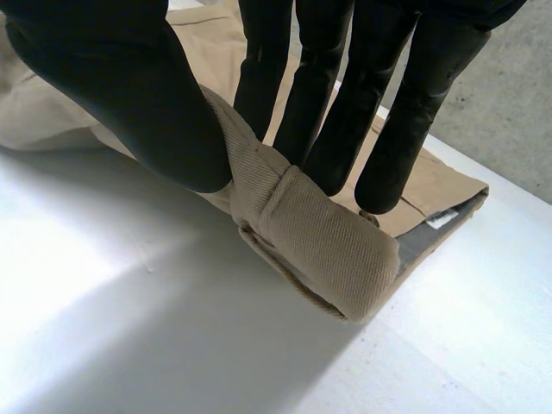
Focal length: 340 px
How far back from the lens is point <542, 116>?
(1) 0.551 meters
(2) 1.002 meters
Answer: 1
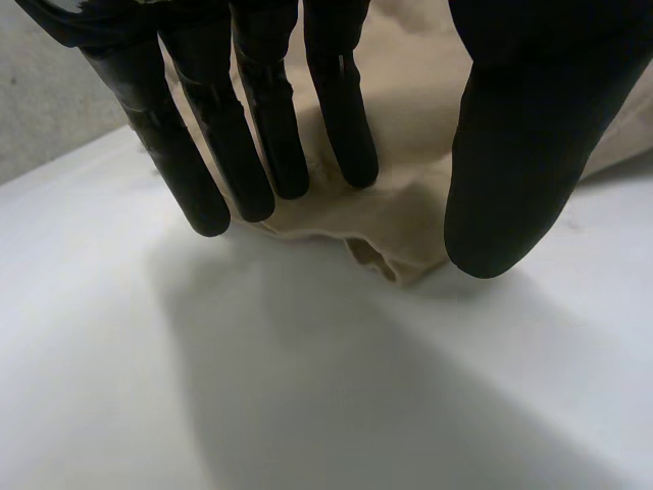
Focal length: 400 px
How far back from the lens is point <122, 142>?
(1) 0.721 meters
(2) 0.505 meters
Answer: 2
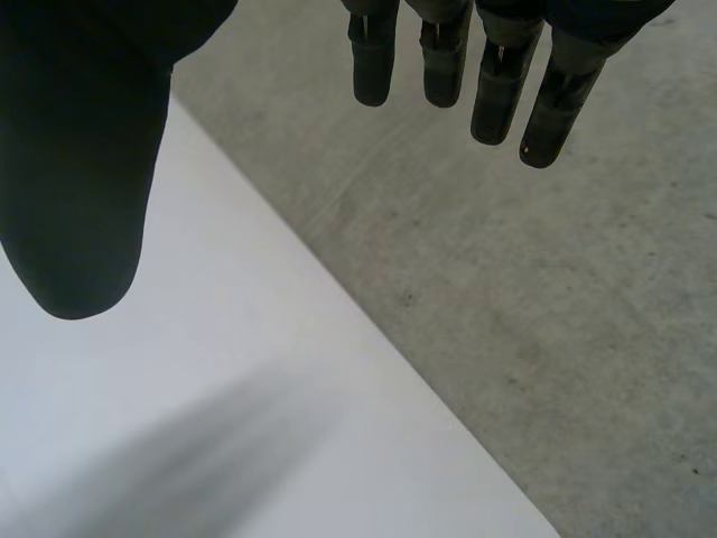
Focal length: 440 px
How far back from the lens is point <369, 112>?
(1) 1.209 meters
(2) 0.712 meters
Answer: 2
